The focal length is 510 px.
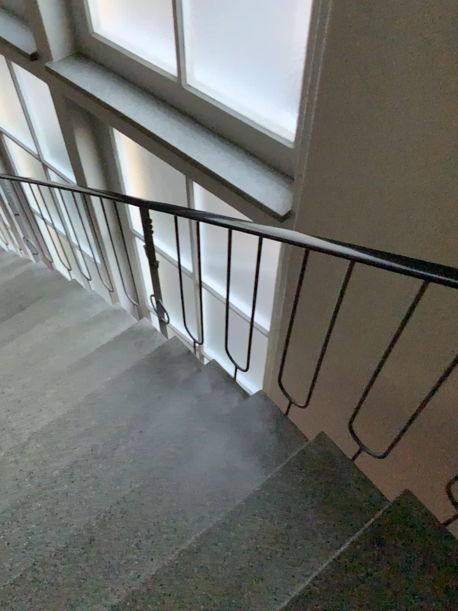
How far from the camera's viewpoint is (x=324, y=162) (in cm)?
152

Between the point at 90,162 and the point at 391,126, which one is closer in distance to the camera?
the point at 391,126

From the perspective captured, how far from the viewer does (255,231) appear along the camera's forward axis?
6.41ft

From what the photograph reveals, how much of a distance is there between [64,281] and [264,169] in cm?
239

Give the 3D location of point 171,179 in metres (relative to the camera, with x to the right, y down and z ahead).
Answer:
(-0.32, -0.68, 2.85)

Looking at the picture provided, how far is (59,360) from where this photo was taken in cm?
284

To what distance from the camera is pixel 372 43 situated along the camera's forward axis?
119 centimetres

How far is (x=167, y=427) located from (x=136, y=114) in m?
1.36

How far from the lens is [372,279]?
1.64 metres

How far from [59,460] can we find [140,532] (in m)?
0.59

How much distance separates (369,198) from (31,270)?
11.3ft

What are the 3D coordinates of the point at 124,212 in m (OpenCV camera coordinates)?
(-0.65, -0.54, 3.15)

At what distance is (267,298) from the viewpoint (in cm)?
259

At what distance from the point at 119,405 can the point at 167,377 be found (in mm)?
258

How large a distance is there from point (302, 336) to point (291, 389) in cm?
41

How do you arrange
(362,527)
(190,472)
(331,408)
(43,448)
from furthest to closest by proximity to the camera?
(331,408) → (43,448) → (190,472) → (362,527)

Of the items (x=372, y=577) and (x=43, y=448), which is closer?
(x=372, y=577)

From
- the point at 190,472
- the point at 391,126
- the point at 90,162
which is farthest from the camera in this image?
the point at 90,162

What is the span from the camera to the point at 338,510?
1564 mm

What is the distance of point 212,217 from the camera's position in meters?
2.08

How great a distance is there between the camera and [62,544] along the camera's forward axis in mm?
1716

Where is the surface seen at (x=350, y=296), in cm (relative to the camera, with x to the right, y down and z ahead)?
(44, -1, 180)

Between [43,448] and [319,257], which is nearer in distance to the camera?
[319,257]
